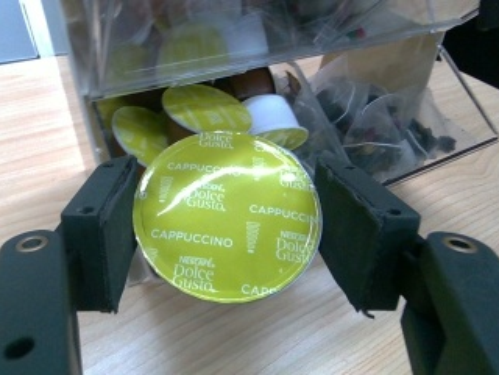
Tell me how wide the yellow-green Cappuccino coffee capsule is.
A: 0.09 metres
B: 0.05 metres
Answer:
B
